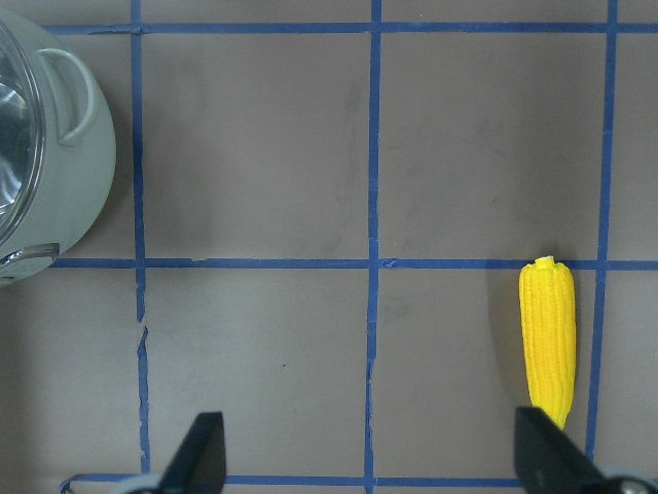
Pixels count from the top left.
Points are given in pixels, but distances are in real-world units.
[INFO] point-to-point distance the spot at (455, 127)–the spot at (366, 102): 9 centimetres
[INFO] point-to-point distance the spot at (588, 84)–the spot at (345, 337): 36 centimetres
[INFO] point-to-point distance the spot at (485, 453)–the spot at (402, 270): 22 centimetres
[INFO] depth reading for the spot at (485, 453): 51 centimetres
